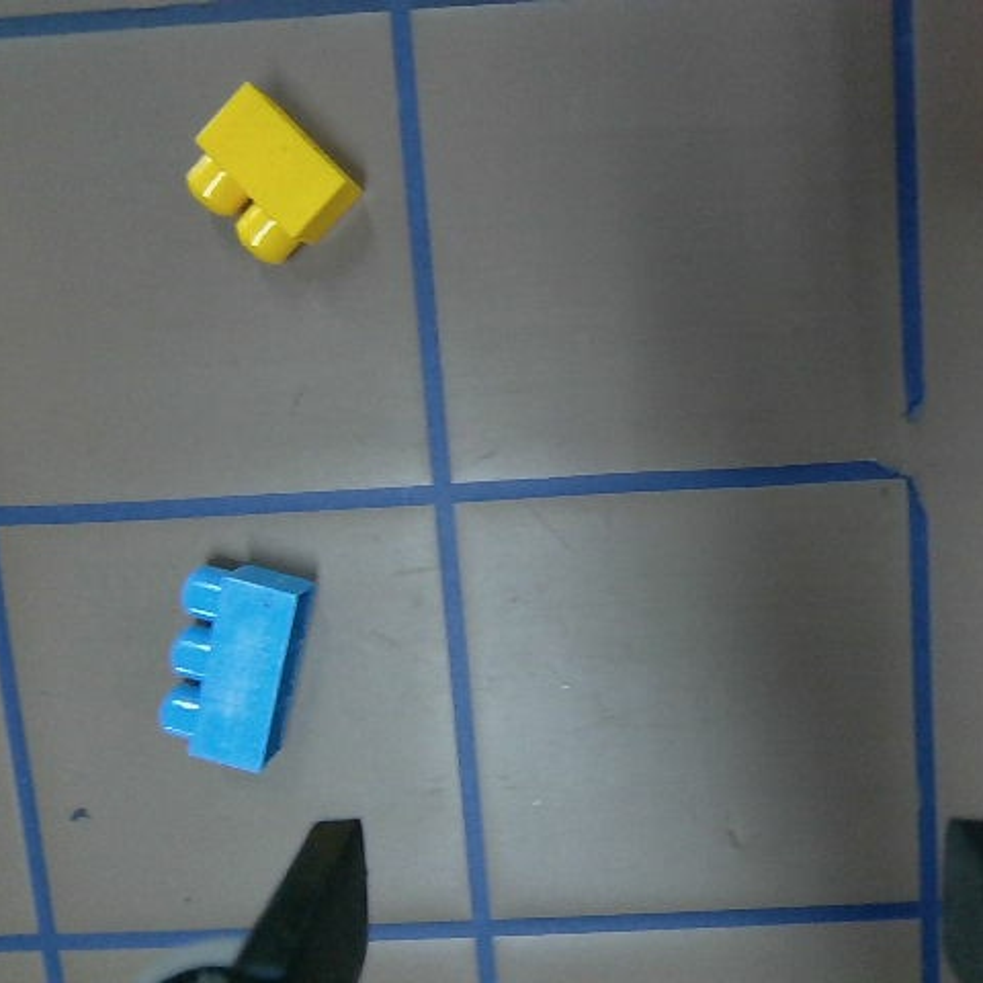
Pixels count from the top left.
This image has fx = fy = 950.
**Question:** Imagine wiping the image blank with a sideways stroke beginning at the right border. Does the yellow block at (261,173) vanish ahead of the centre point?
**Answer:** No

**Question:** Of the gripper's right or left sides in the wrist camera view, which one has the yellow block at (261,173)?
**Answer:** Left

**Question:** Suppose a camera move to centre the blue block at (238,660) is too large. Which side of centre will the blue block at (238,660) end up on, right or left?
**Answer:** Right

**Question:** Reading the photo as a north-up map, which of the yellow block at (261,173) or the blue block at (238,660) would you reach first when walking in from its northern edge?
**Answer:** The yellow block

